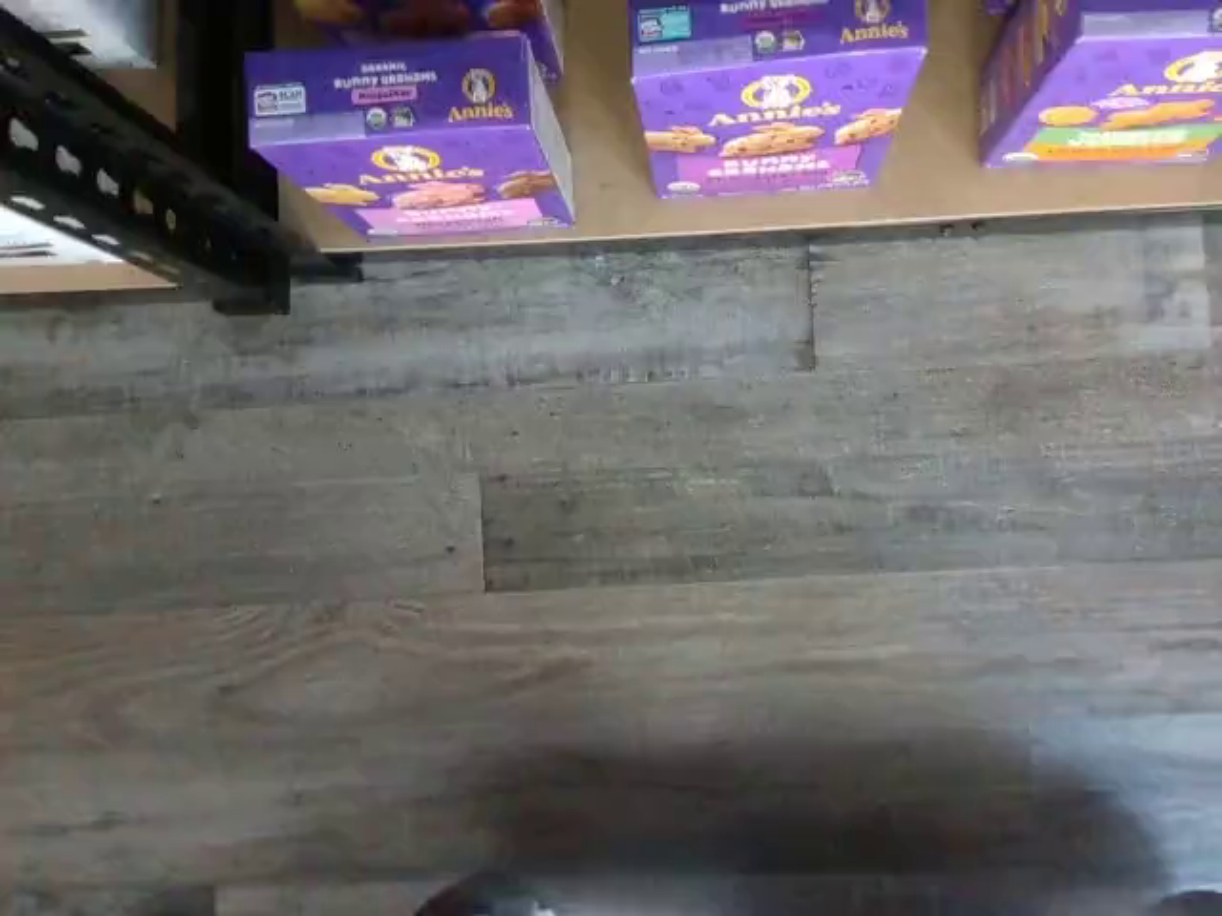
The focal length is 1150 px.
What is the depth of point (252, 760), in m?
0.819
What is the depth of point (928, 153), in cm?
73.5
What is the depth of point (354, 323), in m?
0.832
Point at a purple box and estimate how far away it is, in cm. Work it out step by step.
Pixel: (766, 96)
Endpoints: (638, 99), (905, 99)
Apparent size = 905 - 638 = 267 px
Real size ~ 13.7 cm
Depth = focal length * real size / apparent size = 1150 * 13.7 / 267 = 59.0 cm
